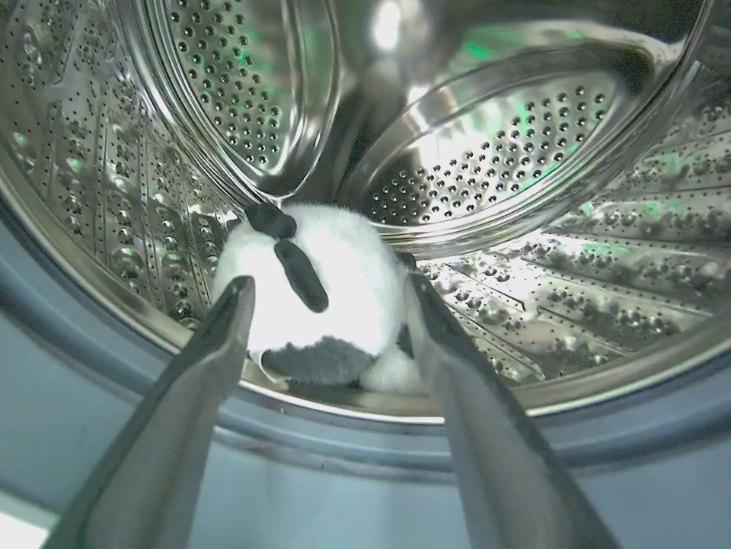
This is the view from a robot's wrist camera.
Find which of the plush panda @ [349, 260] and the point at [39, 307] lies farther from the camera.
the plush panda @ [349, 260]

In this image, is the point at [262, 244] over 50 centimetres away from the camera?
no

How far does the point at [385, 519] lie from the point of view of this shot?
roughly 17.4 centimetres

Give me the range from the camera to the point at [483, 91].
roughly 39.0 centimetres

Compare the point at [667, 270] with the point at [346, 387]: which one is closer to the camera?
the point at [346, 387]

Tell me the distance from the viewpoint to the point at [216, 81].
roughly 38.4 centimetres

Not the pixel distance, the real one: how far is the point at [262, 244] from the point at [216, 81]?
roughly 26.0 centimetres

